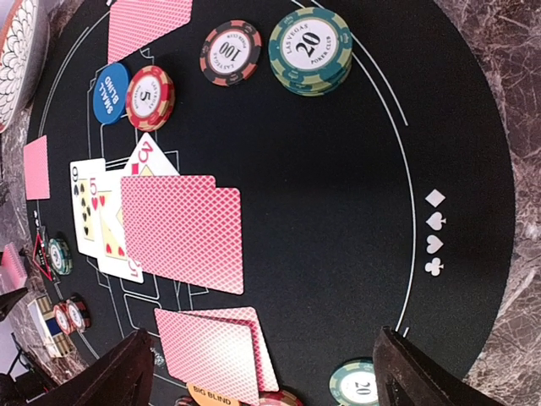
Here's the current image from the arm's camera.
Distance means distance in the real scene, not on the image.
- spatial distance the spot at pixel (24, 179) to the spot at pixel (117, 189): 0.24 m
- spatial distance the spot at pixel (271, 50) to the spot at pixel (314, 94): 0.03 m
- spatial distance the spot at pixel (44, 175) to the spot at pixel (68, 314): 0.16 m
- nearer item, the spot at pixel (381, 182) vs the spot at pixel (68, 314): The spot at pixel (381, 182)
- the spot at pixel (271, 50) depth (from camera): 0.12 m
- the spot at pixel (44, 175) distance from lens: 0.26 m
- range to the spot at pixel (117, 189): 0.20 m
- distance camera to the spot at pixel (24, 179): 0.31 m
